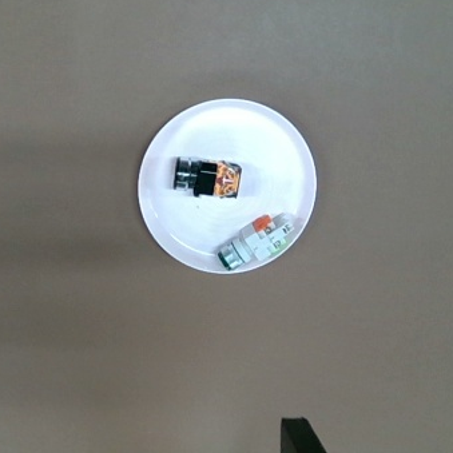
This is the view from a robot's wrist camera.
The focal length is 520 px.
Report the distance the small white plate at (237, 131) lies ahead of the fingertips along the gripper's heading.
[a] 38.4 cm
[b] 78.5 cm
a
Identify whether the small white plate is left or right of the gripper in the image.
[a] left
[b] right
b
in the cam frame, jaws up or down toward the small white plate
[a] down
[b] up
b
